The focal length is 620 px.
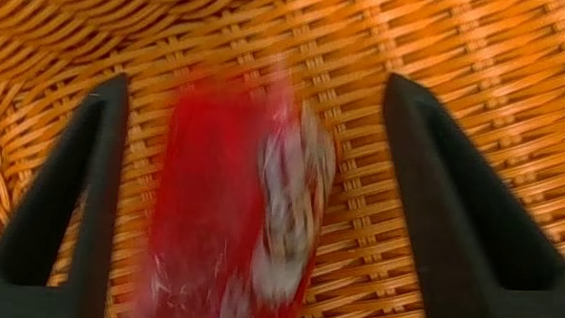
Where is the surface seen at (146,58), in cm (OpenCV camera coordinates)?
(-5.1, -3.8, 22.8)

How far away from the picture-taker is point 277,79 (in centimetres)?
21.6

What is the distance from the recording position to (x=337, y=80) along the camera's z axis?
8.36 inches

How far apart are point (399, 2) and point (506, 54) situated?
0.037m

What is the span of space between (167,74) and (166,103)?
11 mm

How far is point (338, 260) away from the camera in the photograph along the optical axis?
21.1cm

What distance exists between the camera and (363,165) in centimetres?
21.0

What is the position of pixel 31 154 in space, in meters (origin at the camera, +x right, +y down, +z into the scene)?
(-0.098, -0.002, 0.233)

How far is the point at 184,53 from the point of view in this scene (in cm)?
22.4

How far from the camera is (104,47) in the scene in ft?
0.742

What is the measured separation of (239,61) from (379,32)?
0.160 feet

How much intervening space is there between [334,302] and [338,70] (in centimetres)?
7.7

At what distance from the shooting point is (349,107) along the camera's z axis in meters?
0.212

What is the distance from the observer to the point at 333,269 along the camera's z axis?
212 millimetres

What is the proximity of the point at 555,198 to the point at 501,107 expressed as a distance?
3.1cm

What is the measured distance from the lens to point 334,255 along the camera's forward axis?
212mm

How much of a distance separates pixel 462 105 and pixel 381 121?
0.083 feet

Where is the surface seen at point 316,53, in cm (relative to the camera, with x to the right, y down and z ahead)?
(1.1, -3.6, 21.4)
